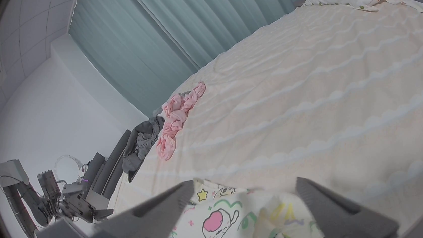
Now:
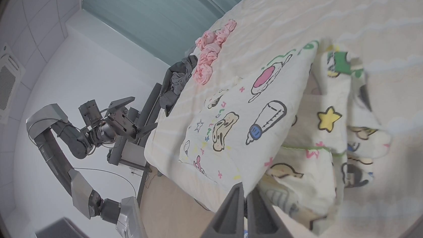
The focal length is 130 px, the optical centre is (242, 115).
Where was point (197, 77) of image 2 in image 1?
[159, 149]
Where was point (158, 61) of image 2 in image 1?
[130, 106]
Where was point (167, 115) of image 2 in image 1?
[130, 181]
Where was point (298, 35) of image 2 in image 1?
[261, 133]
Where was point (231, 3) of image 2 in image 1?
[206, 59]
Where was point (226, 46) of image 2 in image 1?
[192, 118]
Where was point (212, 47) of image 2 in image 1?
[178, 115]
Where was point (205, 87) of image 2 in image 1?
[166, 166]
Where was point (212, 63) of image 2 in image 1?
[176, 134]
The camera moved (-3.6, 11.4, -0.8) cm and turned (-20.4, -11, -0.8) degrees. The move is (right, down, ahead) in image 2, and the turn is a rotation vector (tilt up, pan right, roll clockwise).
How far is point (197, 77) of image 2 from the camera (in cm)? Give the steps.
In image 1: (159, 149)
Lens distortion: too large to triangulate
Depth by eye ≈ 50.2 cm
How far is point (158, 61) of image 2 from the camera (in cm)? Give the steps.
In image 1: (130, 106)
Lens distortion: too large to triangulate
Depth by eye ≈ 214.6 cm
